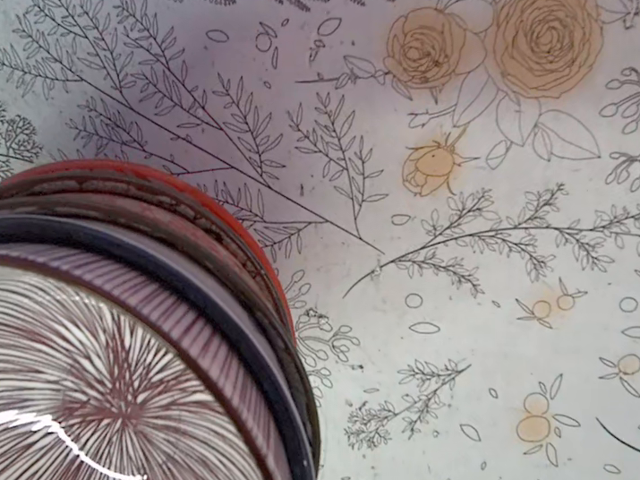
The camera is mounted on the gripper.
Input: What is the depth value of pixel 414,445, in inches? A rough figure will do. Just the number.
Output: 10
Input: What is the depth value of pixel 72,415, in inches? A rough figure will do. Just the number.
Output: 6
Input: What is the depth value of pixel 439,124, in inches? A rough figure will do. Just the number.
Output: 9
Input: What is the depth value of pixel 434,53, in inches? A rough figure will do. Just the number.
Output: 9
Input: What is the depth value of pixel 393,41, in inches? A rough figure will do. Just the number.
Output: 9
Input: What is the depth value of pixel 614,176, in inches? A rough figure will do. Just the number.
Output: 9
